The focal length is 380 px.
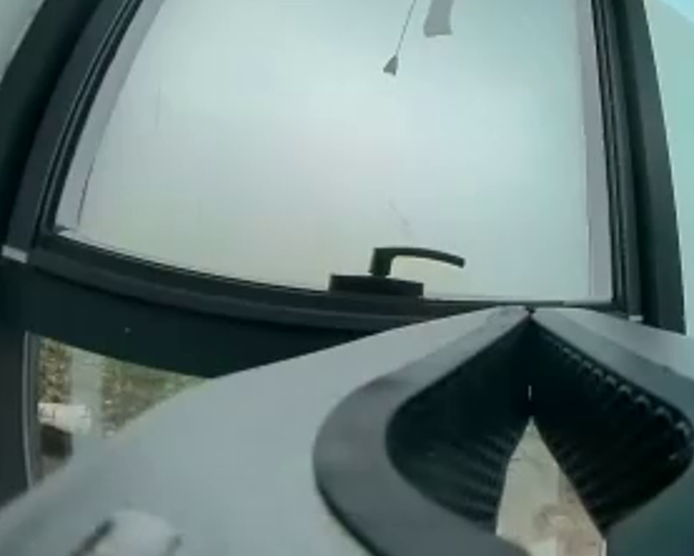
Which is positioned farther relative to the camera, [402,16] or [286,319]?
[402,16]

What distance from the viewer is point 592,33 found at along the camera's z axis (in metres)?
0.53

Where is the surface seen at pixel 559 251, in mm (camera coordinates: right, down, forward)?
(336, -24, 564)

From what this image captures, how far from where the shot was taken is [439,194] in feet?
1.73

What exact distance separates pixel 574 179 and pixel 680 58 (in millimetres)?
599

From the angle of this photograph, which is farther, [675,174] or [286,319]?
[675,174]

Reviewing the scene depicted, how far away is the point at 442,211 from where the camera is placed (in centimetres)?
53.0

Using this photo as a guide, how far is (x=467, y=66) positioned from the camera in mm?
531

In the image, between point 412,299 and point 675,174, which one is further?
point 675,174

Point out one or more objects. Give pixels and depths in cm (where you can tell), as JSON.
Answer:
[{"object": "hanging pull cord", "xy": [392, 66]}, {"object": "screen", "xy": [341, 121], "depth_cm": 50.6}]

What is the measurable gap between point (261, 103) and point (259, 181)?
102mm

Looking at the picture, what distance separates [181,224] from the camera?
485 millimetres

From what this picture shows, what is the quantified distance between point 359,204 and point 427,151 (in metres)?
0.13

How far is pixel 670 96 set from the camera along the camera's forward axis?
59.6 centimetres

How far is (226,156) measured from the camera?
0.49 meters

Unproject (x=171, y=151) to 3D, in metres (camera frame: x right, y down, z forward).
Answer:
(-0.224, -0.137, 0.481)

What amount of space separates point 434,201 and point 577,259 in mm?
276

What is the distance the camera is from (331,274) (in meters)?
0.49
